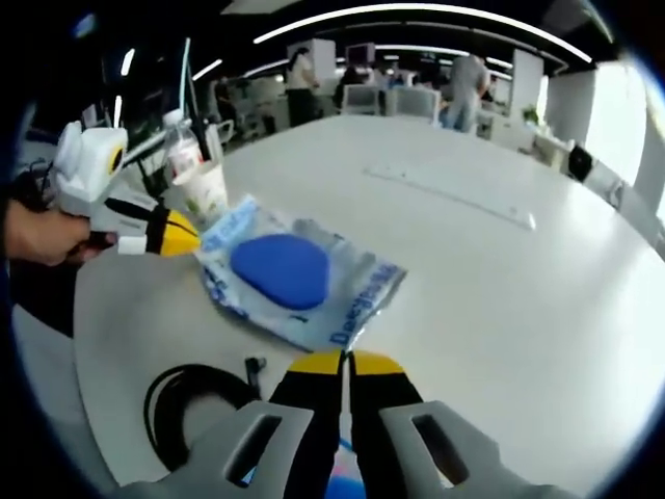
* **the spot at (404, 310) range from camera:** 6.7 in
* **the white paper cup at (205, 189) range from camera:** 8.9 in
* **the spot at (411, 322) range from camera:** 6.4 in
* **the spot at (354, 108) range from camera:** 88.0 in
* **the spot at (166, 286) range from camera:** 7.7 in
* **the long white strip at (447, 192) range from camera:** 12.1 in
